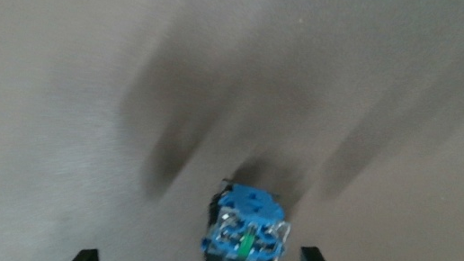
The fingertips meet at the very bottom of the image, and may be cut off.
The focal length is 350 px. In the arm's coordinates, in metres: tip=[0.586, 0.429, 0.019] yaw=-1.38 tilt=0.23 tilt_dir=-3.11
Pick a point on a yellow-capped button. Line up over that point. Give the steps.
Yellow-capped button: at (245, 238)
Spot straight below the gripper: (204, 223)
Gap right in the picture ~ 0.021 m
Gap up in the picture ~ 0.018 m, after correcting for the viewing angle (in raw pixels, the point is below the landing spot)
Picture right, in the arm's axes = (cos(yaw), sin(yaw)) = (cos(-1.38), sin(-1.38)) = (0.190, -0.982)
Picture up, in the arm's axes = (-sin(yaw), cos(yaw)) = (0.982, 0.190)
Move = gap right * picture right + gap up * picture up = 0.021 * (0.190, -0.982) + 0.018 * (0.982, 0.190) = (0.022, -0.017) m
Target = tip + move = (0.586, 0.429) + (0.022, -0.017) = (0.608, 0.412) m
Length of the move = sqrt(0.022**2 + (-0.017)**2) = 0.028 m
Lined up before moving (within 0.02 m)? 0.028 >= 0.02, so no
